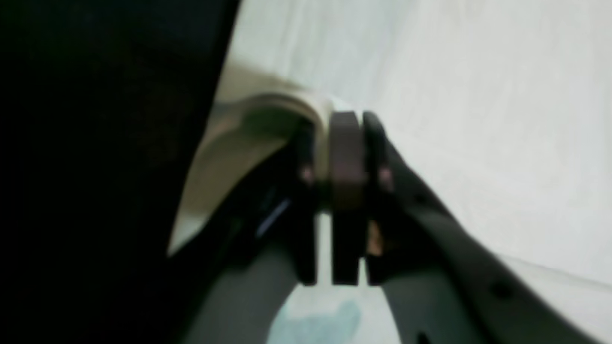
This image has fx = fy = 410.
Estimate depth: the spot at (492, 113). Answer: approximately 0.157 m
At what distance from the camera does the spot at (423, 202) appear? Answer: approximately 0.083 m
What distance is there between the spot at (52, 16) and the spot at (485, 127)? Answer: approximately 0.150 m
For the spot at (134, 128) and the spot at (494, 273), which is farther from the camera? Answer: the spot at (134, 128)
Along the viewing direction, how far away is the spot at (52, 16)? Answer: approximately 0.118 m
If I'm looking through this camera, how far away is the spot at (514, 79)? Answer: approximately 0.159 m
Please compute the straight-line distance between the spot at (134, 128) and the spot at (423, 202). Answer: approximately 0.088 m
